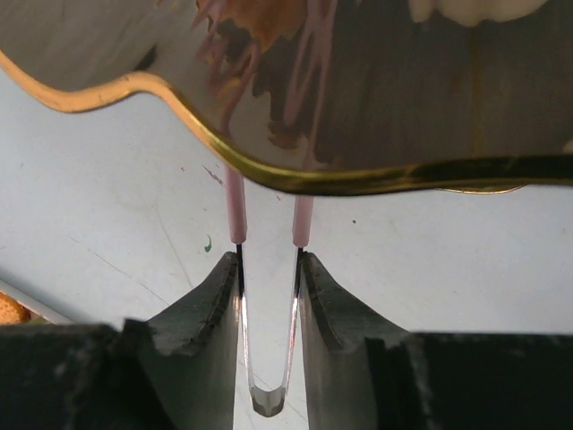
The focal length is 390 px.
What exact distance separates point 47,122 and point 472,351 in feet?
1.035

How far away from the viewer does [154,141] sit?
0.239 meters

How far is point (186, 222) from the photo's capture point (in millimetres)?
251

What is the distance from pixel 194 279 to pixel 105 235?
83 mm

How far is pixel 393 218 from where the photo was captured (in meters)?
0.196

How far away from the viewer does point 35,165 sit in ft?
0.961

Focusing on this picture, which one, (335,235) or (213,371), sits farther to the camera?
(335,235)

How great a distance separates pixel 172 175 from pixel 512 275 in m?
0.195

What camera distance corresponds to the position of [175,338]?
7.2 cm

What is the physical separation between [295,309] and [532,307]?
0.124 metres

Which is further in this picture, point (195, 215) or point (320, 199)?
point (195, 215)

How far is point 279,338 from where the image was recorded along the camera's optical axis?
0.251 metres

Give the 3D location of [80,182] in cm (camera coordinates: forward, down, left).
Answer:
(27.9, -2.4, 15.3)

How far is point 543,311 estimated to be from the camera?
183 mm

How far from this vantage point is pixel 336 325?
3.15 inches

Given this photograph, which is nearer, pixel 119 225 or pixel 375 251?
pixel 375 251

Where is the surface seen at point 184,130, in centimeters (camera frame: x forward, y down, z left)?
(22.8, -5.0, 6.1)

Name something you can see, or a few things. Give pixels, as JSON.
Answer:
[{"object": "dark stand", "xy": [427, 107]}]
